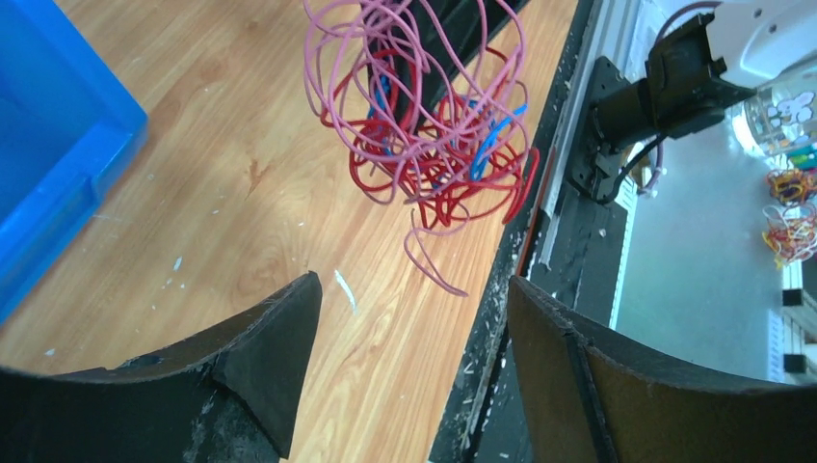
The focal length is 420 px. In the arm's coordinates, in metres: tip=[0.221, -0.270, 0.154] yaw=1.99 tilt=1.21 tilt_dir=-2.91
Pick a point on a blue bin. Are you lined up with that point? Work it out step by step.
Blue bin: at (72, 116)
Spot straight below the gripper: (306, 314)
Gap right in the image ≈ -0.131 m
Gap up in the image ≈ 0.081 m
Image right, in the arm's axes = (cos(yaw), sin(yaw)) = (cos(1.99), sin(1.99)) = (-0.407, 0.913)
Image up, in the arm's axes = (-sin(yaw), cos(yaw)) = (-0.913, -0.407)
Move = gap right × image right + gap up × image up = -0.131 × (-0.407, 0.913) + 0.081 × (-0.913, -0.407) = (-0.021, -0.153) m
Target = tip + move = (0.221, -0.270) + (-0.021, -0.153) = (0.200, -0.423) m
Distance to move = √((-0.021)² + (-0.153)²) = 0.154 m
Lined up (within 0.02 m)? 0.154 ≥ 0.02, so no
